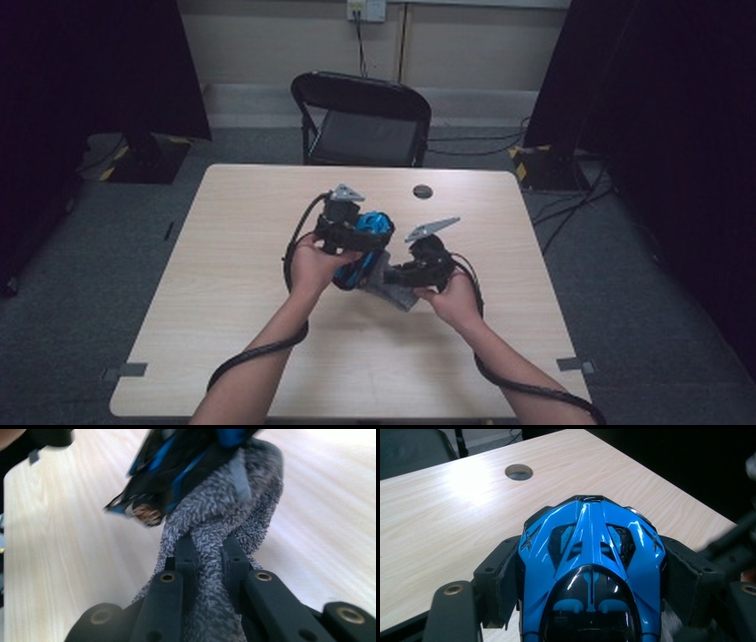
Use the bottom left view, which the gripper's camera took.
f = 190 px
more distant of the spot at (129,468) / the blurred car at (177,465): The spot at (129,468)
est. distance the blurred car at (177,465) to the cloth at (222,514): 3cm
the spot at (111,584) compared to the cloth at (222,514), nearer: The cloth at (222,514)
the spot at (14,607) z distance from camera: 23cm
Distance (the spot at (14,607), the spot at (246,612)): 28cm
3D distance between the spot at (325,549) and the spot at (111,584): 21cm
